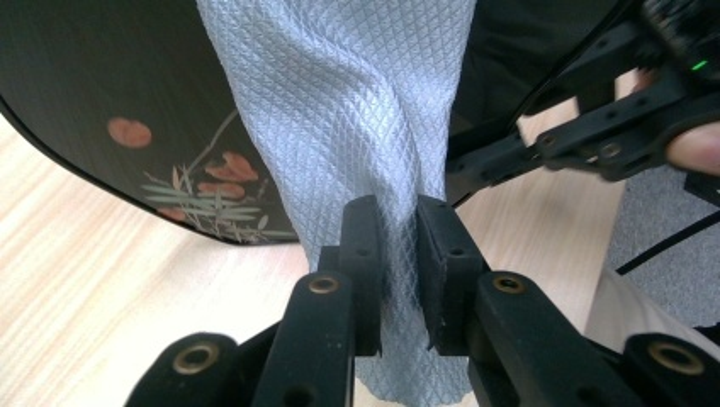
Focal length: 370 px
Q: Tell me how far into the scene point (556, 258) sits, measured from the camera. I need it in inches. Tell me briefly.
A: The z-distance from the camera to point (556, 258) is 10.3 inches.
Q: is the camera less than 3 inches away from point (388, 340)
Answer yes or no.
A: No
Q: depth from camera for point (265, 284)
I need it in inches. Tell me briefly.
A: In this image, the depth of point (265, 284) is roughly 9.4 inches.
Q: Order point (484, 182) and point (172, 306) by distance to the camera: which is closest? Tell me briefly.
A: In the depth comparison of point (484, 182) and point (172, 306), the closer one is point (484, 182).
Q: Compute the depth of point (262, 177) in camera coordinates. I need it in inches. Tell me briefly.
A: Point (262, 177) has a depth from the camera of 6.6 inches.
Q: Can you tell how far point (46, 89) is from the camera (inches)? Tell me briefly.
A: From the viewpoint of this photo, point (46, 89) is 4.4 inches away.
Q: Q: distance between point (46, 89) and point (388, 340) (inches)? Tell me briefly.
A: The distance separating point (46, 89) and point (388, 340) is roughly 4.9 inches.
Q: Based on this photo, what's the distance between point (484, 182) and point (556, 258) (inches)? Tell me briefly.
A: distance from point (484, 182) to point (556, 258) is roughly 5.1 inches
